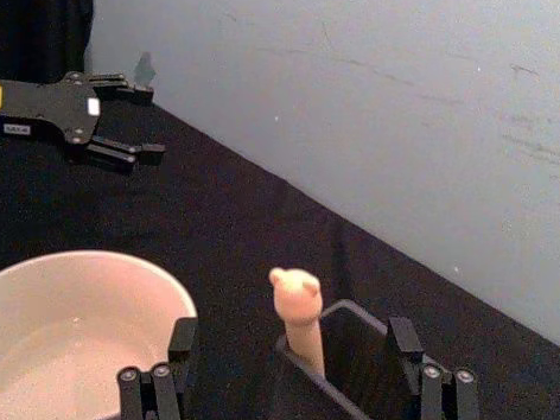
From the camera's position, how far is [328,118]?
0.56 meters

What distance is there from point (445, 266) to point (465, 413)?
1.314ft

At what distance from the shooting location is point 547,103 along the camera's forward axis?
397 millimetres

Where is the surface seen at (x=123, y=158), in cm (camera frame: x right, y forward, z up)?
(-12.2, 36.2, 4.1)

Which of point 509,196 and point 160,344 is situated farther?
point 509,196

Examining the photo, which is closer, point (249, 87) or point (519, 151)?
point (519, 151)

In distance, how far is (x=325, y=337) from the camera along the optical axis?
0.23 metres

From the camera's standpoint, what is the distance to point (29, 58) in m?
0.93

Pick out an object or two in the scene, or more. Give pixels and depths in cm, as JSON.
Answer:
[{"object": "stirring spoon", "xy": [298, 319], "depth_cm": 18.0}]

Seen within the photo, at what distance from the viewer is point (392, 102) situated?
1.638ft

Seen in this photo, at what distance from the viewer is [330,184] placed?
588 mm

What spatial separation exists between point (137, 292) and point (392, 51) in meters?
0.35

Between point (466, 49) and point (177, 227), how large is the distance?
336 millimetres

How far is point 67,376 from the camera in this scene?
0.30 m

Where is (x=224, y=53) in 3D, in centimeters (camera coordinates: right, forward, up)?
(-8.0, 66.7, 22.8)

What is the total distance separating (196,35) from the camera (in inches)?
27.64

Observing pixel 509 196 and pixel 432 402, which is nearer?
pixel 432 402

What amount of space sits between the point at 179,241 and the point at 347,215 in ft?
0.70
